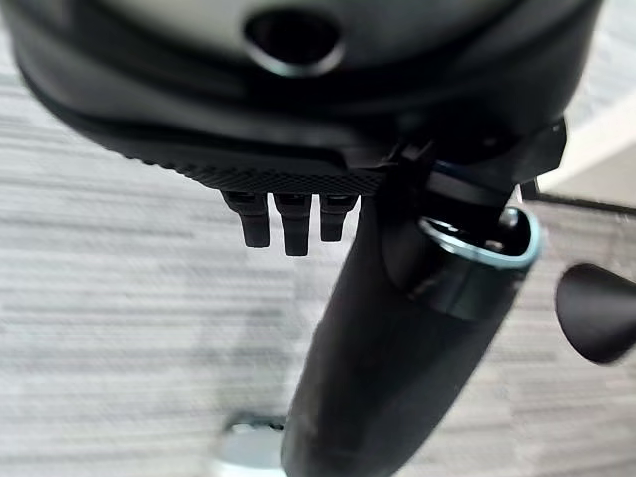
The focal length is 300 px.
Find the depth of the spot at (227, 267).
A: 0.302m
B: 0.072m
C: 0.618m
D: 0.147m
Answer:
C: 0.618m
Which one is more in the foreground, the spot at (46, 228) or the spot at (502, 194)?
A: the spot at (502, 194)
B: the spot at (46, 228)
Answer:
A: the spot at (502, 194)
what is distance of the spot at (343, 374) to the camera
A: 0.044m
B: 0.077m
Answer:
B: 0.077m
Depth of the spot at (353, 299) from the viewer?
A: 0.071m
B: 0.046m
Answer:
A: 0.071m
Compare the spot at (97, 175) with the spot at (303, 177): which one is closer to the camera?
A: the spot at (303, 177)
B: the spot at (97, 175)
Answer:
A: the spot at (303, 177)
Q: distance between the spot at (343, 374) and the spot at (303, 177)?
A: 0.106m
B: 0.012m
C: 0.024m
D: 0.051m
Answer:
D: 0.051m
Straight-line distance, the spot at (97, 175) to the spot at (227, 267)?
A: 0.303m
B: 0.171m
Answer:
A: 0.303m
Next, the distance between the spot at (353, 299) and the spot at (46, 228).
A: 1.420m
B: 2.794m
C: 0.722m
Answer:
C: 0.722m
